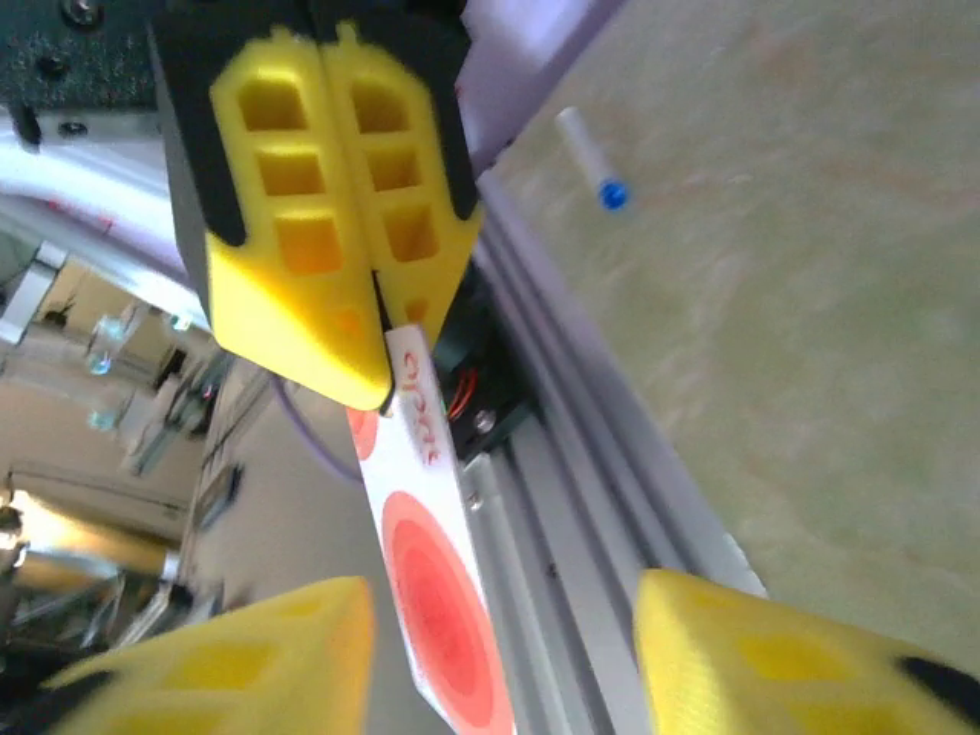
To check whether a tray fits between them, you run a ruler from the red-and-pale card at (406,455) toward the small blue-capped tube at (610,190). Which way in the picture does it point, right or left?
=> right
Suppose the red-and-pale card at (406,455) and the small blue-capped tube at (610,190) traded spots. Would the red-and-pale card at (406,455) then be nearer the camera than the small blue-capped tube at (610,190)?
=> no
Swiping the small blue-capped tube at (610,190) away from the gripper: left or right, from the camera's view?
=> right
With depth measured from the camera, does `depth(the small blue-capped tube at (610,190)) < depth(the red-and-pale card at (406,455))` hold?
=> no
